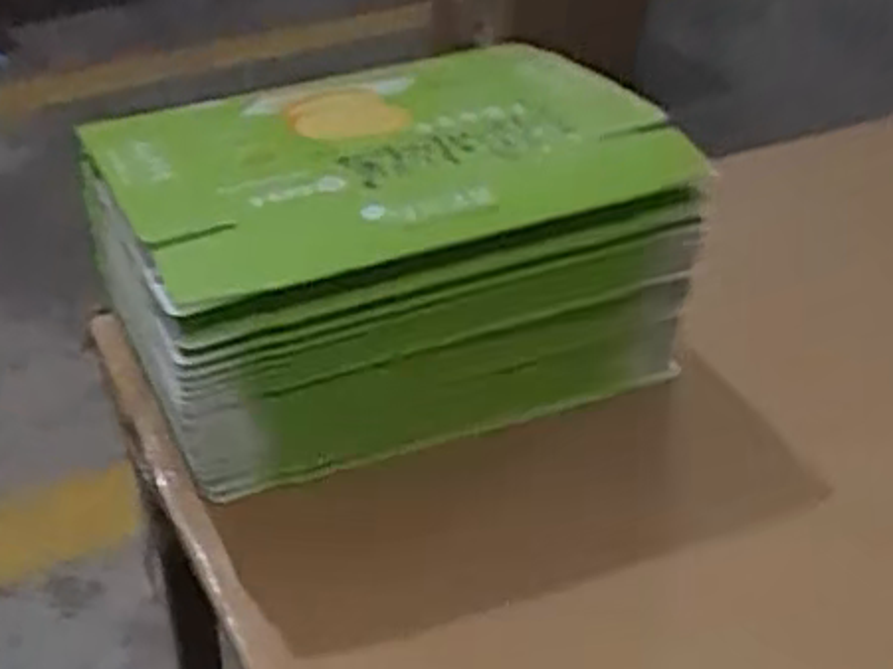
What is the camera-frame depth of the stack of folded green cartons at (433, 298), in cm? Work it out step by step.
Opposite edges: (110, 299), (711, 170)
Physical size parallel to the image plane ≈ 35.1 cm
Size in the image = √((711 − 110)² + (299 − 170)²) = 615 px
Focal length ≈ 1110 px
Distance from the camera = focal length × physical size ÷ size in the image = 1110 × 35.1 ÷ 615 = 63.4 cm
